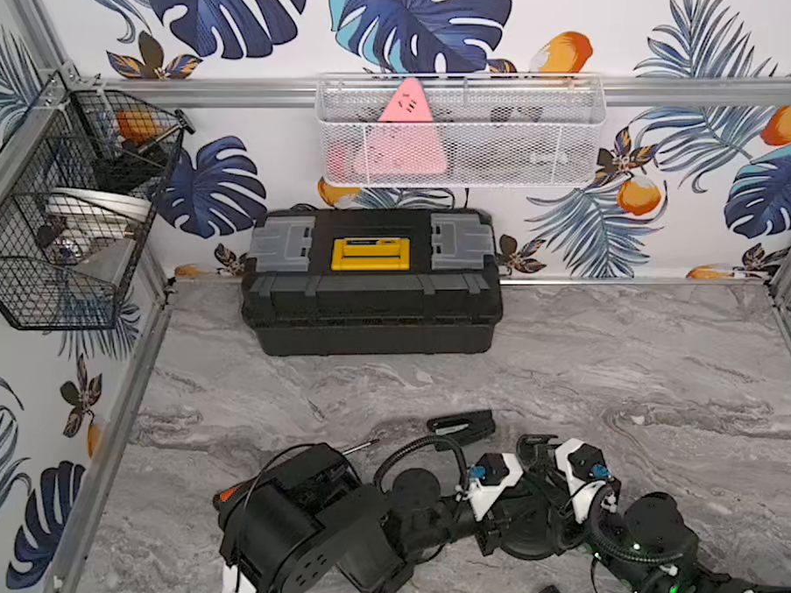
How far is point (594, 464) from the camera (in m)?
0.70
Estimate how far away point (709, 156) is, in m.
1.06
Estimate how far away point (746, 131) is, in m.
1.02
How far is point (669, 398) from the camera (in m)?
1.08
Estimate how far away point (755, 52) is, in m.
0.92
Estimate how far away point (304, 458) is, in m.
0.61
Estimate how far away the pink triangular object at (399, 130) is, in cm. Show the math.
True span: about 12.2 cm
Edges: (399, 85), (399, 175)
Apparent span = 175 - 85 = 90 px
Focal length: about 650 px
Depth = focal length * true span / apparent span = 650 * 12.2 / 90 = 88.1 cm
